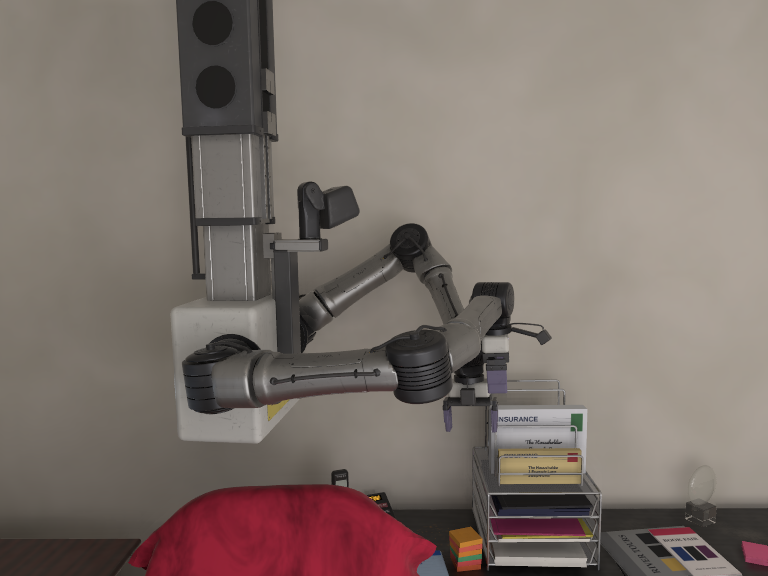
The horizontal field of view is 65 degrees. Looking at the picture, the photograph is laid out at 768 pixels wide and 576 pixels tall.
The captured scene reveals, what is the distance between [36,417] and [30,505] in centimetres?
27.6

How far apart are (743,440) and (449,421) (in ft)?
3.15

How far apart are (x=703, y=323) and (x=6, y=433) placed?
204.3 cm

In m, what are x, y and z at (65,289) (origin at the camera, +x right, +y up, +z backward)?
(-0.910, -0.004, -1.716)

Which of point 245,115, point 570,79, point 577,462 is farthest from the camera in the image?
point 570,79

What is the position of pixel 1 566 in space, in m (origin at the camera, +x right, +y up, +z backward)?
(-0.920, -0.670, -1.445)

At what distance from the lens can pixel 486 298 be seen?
1.17 metres

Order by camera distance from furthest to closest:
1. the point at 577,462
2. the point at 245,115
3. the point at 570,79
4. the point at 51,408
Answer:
the point at 51,408
the point at 570,79
the point at 577,462
the point at 245,115

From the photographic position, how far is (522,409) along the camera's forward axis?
1508mm

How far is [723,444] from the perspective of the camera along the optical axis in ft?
5.69

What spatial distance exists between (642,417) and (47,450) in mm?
1744

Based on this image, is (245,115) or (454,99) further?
(454,99)

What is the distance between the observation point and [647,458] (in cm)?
174.4

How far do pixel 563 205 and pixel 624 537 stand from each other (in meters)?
0.90

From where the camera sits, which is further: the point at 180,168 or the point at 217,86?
the point at 180,168

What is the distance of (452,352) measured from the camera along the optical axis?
986 millimetres

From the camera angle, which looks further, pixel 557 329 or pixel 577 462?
pixel 557 329

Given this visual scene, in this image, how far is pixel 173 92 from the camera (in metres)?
1.64

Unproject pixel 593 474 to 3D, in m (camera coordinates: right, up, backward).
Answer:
(0.612, -0.544, -1.754)

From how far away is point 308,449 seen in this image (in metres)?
1.76

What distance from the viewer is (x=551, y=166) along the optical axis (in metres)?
1.65

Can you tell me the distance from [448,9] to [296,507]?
1294mm

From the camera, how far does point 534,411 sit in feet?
4.95
